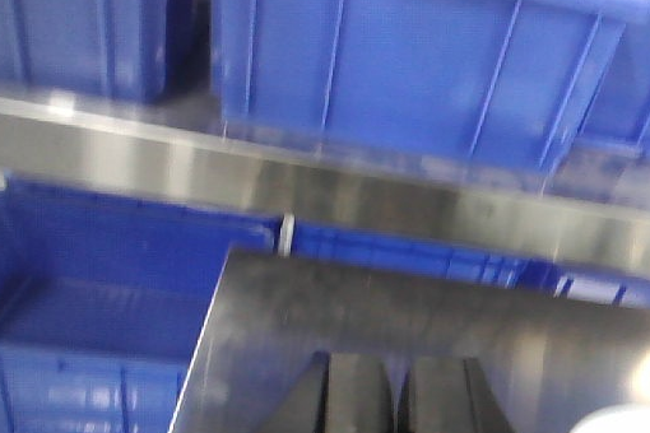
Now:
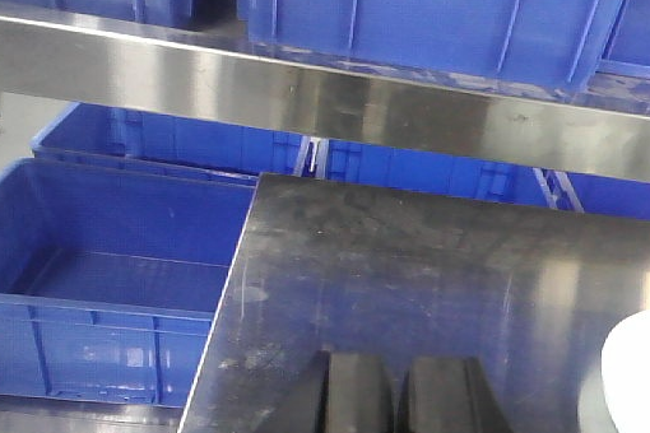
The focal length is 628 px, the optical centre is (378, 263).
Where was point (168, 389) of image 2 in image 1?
[134, 432]
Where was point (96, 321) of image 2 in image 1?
[62, 367]
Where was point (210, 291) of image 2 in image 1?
[183, 327]
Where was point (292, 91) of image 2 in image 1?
[264, 173]
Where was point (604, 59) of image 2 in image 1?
[578, 134]
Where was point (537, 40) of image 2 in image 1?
[509, 125]
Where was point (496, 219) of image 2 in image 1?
[463, 300]
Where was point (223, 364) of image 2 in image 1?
out of view
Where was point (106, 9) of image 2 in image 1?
[75, 83]
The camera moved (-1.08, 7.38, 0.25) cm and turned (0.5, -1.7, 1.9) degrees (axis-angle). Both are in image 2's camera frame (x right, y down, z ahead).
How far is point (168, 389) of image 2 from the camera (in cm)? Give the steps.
Match in image 1: (134, 432)
Lens distortion: small
Without the rotation = (134, 432) rotated by (-0.5, 1.7, -1.9) degrees = (160, 444)
Disparity in y = 444 - 389 = 55 px
Pixels from centre = 444 - 263 = 181 px
Depth = (focal length · move down - pixels from centre · move ahead) / disparity = (628 · 7.38 - 181 · 0.25) / 55 = (4634.64 - 45.25) / 55 = 4589.39 / 55 = 83.4 cm
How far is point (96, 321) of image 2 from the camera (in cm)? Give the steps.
Match in image 1: (62, 367)
Lens distortion: small
Without the rotation = (62, 367) rotated by (-0.5, 1.7, -1.9) degrees = (88, 381)
Disparity in y = 381 - 321 = 60 px
Pixels from centre = 381 - 263 = 118 px
Depth = (focal length · move down - pixels from centre · move ahead) / disparity = (628 · 7.38 - 118 · 0.25) / 60 = (4634.64 - 29.5) / 60 = 4605.14 / 60 = 76.8 cm
